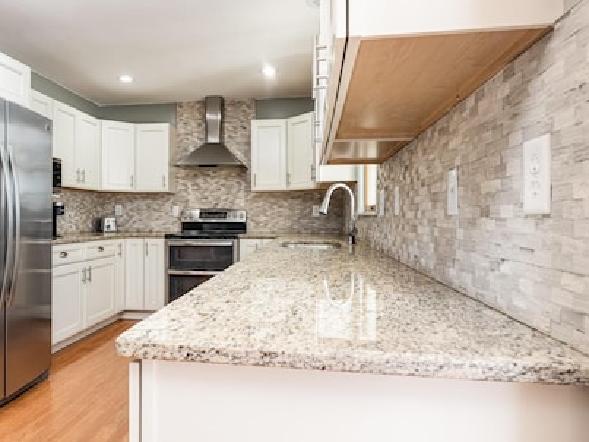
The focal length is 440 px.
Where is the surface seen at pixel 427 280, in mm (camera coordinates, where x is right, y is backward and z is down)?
(373, -1349, 169)

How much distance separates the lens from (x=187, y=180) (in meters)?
5.07

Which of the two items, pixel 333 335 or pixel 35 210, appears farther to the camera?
pixel 35 210

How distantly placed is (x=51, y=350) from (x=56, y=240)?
868mm

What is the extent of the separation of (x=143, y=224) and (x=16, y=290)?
107 inches

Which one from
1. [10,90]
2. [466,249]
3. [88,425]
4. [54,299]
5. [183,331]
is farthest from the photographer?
[54,299]

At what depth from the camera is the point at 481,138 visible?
1009mm

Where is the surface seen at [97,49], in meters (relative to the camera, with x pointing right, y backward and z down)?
(-1.56, -3.28, -1.36)

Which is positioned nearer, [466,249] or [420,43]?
[420,43]

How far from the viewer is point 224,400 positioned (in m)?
0.65

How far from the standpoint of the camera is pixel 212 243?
442cm

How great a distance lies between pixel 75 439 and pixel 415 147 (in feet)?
6.65

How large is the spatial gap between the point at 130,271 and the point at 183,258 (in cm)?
59

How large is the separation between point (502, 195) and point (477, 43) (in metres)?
0.28

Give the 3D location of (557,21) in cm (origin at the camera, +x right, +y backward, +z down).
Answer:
(38, -71, -30)

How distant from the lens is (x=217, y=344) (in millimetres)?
628

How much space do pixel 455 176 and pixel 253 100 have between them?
4108 mm

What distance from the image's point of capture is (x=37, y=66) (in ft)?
11.9

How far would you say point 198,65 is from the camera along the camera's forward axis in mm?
3750

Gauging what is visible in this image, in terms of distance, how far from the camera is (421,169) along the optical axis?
61.3 inches

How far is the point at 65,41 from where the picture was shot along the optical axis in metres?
3.12

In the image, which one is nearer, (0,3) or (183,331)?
(183,331)

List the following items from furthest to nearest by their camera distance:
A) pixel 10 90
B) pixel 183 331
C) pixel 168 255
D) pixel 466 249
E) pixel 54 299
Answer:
pixel 168 255 > pixel 54 299 > pixel 10 90 > pixel 466 249 > pixel 183 331
